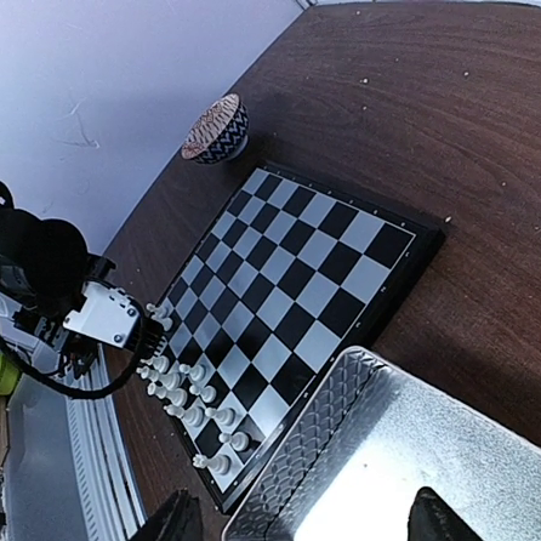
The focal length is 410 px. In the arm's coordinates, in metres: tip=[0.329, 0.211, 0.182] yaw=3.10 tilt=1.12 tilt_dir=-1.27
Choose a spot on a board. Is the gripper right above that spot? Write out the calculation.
Board: pixel (303, 267)
Going straight down, the gripper lands at: (467, 509)
Gap right in the picture ≈ -0.099 m
Gap up in the picture ≈ 0.210 m
Picture right, in the arm's axes = (cos(yaw), sin(yaw)) = (cos(3.10), sin(3.10)) = (-0.999, 0.042)
Picture up, in the arm's axes = (-sin(yaw), cos(yaw)) = (-0.042, -0.999)
Move = gap right · picture right + gap up · picture up = -0.099 · (-0.999, 0.042) + 0.210 · (-0.042, -0.999) = (0.090, -0.214) m
New position = tip + move = (0.329, 0.211) + (0.090, -0.214) = (0.419, -0.003) m
Length of the move = √(0.090² + (-0.214)²) = 0.232 m
Lined up (within 0.02 m)? 0.232 ≥ 0.02, so no
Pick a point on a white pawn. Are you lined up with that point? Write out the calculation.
White pawn: pixel (220, 463)
Going straight down, the gripper lands at: (467, 509)
Gap right in the picture ≈ -0.191 m
Gap up in the picture ≈ 0.053 m
Picture right, in the arm's axes = (cos(yaw), sin(yaw)) = (cos(3.10), sin(3.10)) = (-0.999, 0.042)
Picture up, in the arm's axes = (-sin(yaw), cos(yaw)) = (-0.042, -0.999)
Move = gap right · picture right + gap up · picture up = -0.191 · (-0.999, 0.042) + 0.053 · (-0.042, -0.999) = (0.189, -0.061) m
New position = tip + move = (0.329, 0.211) + (0.189, -0.061) = (0.518, 0.150) m
Length of the move = √(0.189² + (-0.061)²) = 0.199 m
Lined up (within 0.02 m)? 0.199 ≥ 0.02, so no
